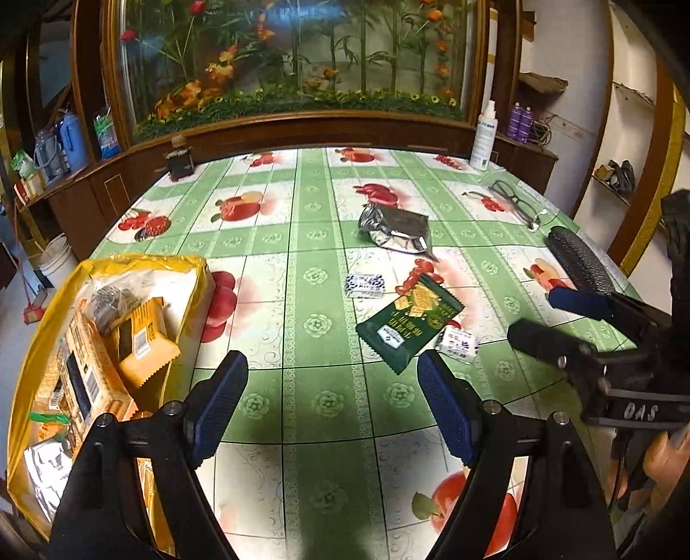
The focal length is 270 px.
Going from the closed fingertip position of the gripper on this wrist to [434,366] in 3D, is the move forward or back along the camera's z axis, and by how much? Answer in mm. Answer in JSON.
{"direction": "back", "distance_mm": 33}

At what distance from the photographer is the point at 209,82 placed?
2.752 feet

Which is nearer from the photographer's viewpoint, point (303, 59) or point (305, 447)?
point (305, 447)

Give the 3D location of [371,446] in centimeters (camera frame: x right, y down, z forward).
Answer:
(2.6, 10.7, 14.9)

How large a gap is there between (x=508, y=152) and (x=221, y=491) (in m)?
1.59

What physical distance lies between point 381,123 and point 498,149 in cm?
65.2

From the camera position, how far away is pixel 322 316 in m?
0.23

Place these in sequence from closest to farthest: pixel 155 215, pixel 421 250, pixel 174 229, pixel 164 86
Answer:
pixel 421 250 → pixel 174 229 → pixel 155 215 → pixel 164 86

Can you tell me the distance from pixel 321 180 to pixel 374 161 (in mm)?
140

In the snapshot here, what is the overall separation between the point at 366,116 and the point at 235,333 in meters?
1.16

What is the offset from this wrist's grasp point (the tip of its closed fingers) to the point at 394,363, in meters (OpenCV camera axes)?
(0.047, 0.026, 0.058)

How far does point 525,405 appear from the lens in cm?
15.6

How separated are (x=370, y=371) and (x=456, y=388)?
112 millimetres

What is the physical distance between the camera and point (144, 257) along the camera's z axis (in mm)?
223

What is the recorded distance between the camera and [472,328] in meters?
0.21

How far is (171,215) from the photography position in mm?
353

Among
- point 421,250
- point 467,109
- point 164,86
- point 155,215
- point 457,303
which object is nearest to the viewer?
point 457,303

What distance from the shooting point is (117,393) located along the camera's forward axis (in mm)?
104

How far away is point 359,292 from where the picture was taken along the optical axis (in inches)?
9.09

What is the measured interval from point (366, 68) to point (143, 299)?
129.7 cm

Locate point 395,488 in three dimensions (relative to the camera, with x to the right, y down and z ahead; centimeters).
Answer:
(4.0, 13.0, 12.6)

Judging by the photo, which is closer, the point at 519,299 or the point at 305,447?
the point at 305,447

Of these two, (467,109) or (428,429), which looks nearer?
(428,429)

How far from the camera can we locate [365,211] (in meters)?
0.30

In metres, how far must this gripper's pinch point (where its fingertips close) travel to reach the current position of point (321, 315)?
0.10

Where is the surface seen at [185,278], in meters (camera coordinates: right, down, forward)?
(-0.145, -0.004, 0.235)

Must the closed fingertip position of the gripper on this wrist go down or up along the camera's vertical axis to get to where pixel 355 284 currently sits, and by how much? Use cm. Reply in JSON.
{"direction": "up", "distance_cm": 3.3}
